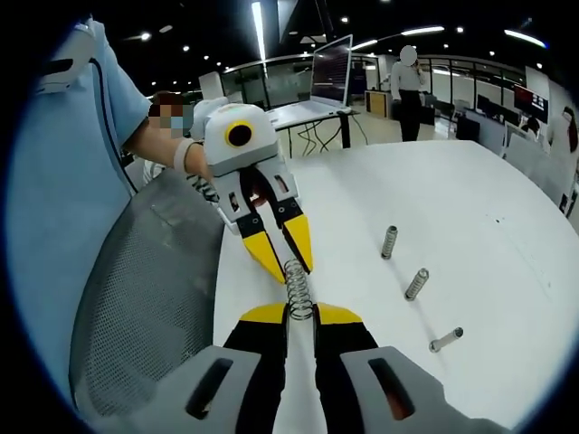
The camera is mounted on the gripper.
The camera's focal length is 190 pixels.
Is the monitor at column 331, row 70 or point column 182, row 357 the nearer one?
point column 182, row 357
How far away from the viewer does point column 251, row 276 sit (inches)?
Its depth is about 11 inches.
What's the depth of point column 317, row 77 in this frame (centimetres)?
Around 59 centimetres.
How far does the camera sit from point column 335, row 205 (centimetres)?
That's 38 centimetres.
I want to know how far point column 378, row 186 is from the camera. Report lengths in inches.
16 inches or so.
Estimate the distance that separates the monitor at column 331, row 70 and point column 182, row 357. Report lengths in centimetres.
About 78 centimetres apart.
